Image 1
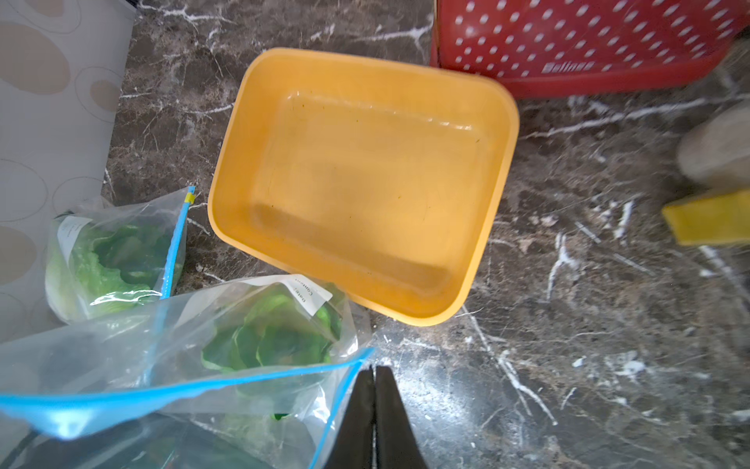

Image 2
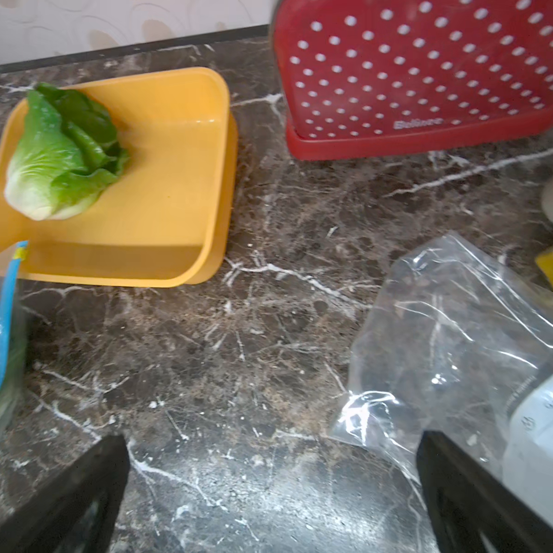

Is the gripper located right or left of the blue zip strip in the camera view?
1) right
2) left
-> 1
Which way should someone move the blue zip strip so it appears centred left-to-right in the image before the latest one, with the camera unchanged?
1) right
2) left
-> 1
